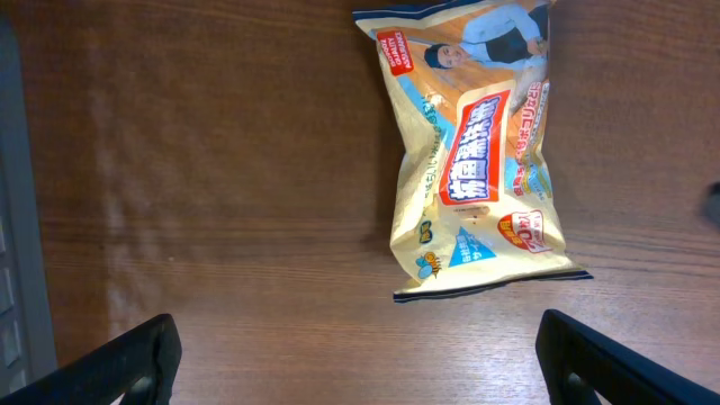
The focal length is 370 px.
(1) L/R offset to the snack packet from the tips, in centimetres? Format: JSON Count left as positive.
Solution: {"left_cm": -8.0}
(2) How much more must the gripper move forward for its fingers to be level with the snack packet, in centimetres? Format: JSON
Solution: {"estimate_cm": 14.8}
